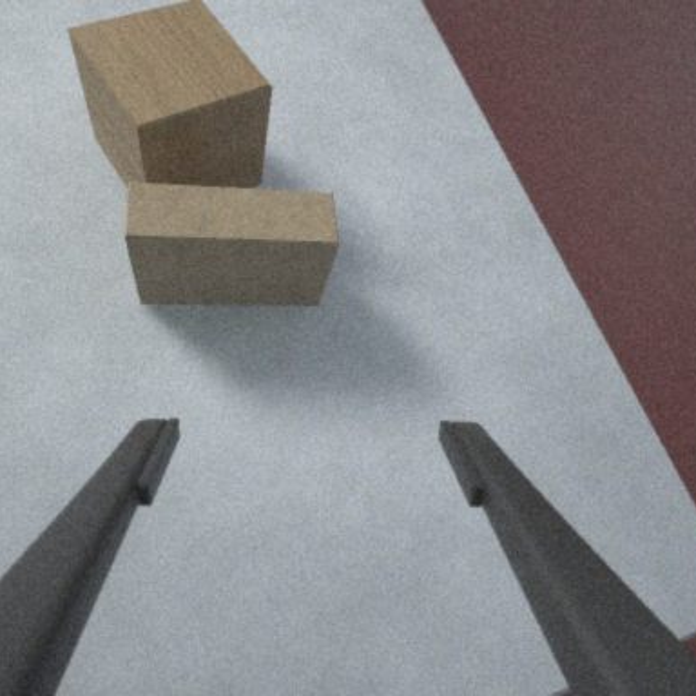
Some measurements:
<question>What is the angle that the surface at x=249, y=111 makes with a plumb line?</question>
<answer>0 deg.</answer>
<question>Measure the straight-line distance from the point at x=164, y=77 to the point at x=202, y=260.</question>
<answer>0.07 m.</answer>
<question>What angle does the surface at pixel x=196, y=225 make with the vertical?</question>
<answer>90 deg.</answer>
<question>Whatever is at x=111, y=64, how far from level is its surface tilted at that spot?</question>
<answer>0 deg.</answer>
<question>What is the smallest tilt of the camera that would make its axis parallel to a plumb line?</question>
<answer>29 deg.</answer>
